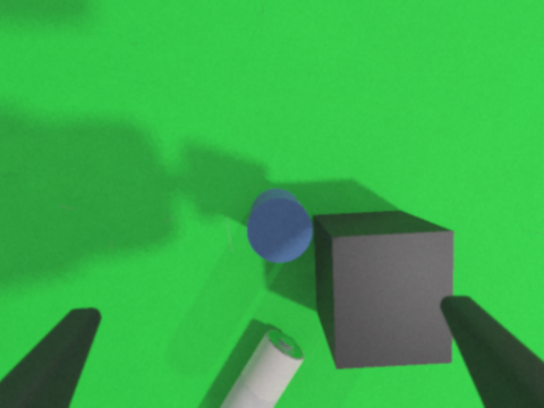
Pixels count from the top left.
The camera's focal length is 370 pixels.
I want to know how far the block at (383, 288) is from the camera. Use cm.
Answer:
I'd say 13.0 cm.
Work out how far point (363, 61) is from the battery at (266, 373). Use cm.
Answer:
14.7 cm or so.
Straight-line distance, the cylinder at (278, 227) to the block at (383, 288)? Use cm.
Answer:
About 4.3 cm.
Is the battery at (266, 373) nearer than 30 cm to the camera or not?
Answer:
Yes.
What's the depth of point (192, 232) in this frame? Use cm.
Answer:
17.6 cm.
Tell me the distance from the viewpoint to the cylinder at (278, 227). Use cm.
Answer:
Close to 13.6 cm.
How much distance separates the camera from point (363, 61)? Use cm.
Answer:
Depth: 16.8 cm.
